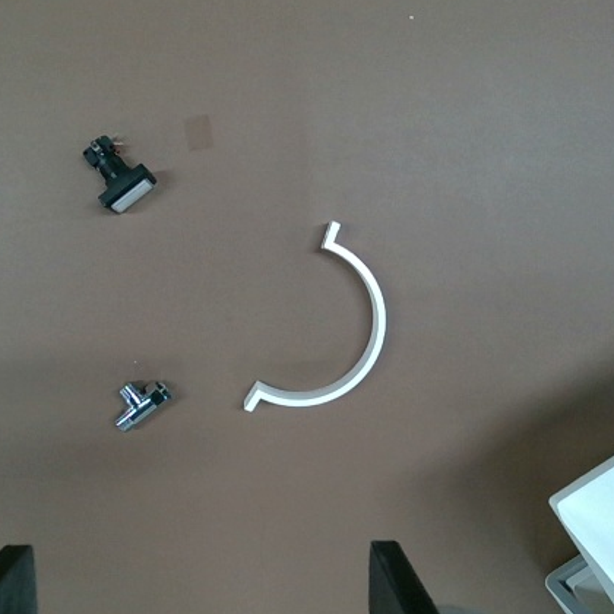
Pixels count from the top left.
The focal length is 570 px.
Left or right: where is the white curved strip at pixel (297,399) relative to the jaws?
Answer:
I'd say right.
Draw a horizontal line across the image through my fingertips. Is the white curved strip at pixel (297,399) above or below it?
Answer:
The white curved strip at pixel (297,399) appears above the fingertips in the image.
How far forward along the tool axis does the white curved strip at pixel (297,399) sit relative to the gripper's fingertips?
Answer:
Still 14.9 inches.
